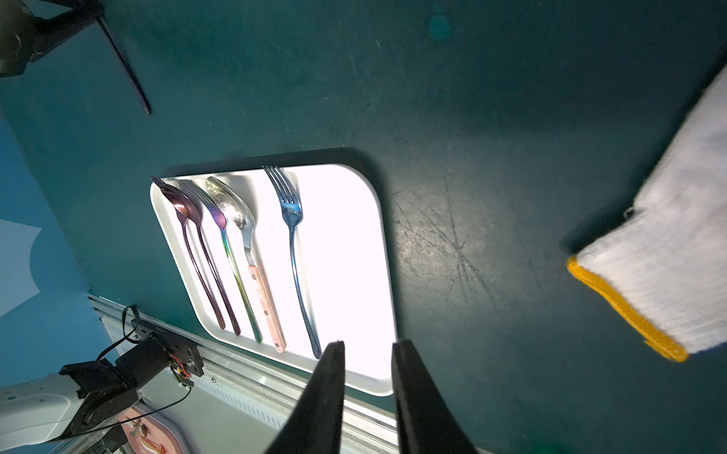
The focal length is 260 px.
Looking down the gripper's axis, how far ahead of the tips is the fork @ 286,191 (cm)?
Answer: roughly 15.1 cm
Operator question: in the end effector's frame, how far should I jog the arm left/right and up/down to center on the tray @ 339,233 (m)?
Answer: left 0.026 m and down 0.021 m
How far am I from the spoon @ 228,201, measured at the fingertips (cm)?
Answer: roughly 22.0 cm
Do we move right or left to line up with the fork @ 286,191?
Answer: left
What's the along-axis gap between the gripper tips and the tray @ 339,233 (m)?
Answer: roughly 0.132 m
